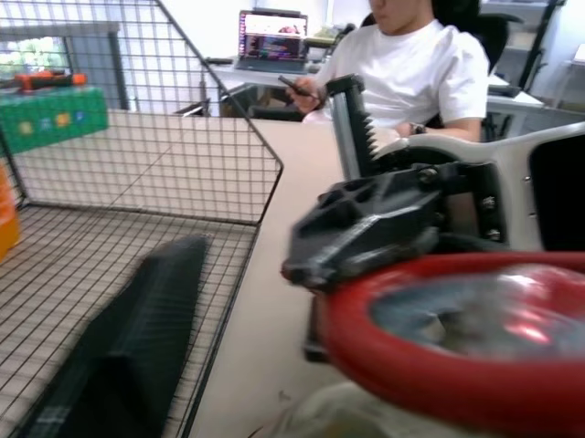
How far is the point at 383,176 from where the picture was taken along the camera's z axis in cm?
10.6

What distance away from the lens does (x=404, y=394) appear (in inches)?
2.38

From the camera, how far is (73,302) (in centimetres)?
27.8

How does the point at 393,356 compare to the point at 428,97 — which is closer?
the point at 393,356

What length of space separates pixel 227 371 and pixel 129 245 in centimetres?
17.8

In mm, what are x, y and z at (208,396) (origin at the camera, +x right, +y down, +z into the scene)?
(-52, 107, 215)

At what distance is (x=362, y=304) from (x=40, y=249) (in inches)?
14.40

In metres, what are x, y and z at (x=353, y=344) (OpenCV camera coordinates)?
(0.011, 0.024, 0.067)

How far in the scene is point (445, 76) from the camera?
941 mm

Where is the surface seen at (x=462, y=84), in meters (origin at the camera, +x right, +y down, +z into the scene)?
(0.420, -0.338, 0.905)

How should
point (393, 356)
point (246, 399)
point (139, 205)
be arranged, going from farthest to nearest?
point (139, 205)
point (246, 399)
point (393, 356)

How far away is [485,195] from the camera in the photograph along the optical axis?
0.118 meters

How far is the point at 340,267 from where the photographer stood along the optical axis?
7.6cm

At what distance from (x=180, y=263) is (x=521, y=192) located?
0.110m

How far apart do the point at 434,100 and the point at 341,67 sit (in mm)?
275

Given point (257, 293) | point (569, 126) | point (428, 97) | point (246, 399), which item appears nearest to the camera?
point (569, 126)

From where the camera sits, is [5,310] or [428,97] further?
[428,97]

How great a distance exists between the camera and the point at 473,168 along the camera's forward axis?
0.391 feet

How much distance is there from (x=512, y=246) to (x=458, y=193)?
2.5 cm

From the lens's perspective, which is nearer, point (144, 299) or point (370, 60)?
point (144, 299)

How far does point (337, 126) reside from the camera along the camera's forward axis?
134 millimetres

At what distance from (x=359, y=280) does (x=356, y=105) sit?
7.6cm

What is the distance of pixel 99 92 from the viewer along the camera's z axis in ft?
2.071
